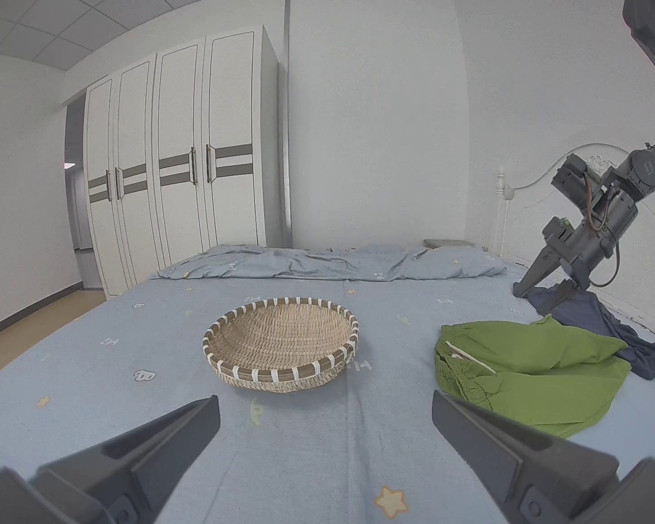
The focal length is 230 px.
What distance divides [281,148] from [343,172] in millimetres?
525

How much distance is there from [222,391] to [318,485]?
220 mm

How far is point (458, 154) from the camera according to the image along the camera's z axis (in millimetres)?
1773

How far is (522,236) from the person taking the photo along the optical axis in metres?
1.120

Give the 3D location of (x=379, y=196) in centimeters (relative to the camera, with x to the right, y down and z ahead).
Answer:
(42.2, -54.3, 187.4)

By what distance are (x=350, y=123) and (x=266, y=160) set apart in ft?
2.608

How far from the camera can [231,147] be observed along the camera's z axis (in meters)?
1.302

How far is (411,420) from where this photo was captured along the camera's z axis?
0.275m

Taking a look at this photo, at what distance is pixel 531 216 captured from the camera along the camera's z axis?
103.9 centimetres

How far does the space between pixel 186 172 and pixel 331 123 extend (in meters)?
1.145

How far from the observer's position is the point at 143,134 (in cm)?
125.4

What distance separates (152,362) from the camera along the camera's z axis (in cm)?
38.3

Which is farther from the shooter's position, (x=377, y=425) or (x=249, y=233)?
(x=249, y=233)

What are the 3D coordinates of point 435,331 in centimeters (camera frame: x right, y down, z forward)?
(25.8, 16.1, 51.1)

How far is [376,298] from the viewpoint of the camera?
711 millimetres

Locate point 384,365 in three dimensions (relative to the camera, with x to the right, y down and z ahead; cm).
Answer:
(10.7, 19.0, 40.2)

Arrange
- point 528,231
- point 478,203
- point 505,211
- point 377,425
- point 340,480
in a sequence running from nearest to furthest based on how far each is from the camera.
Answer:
point 340,480, point 377,425, point 528,231, point 505,211, point 478,203

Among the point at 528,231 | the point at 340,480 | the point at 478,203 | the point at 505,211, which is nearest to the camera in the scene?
the point at 340,480

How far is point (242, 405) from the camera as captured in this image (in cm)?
30.1

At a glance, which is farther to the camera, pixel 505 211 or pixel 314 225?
pixel 314 225

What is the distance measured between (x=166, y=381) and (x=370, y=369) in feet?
1.233

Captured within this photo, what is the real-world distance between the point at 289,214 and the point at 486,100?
179.9 centimetres

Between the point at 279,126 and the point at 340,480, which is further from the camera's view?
the point at 279,126
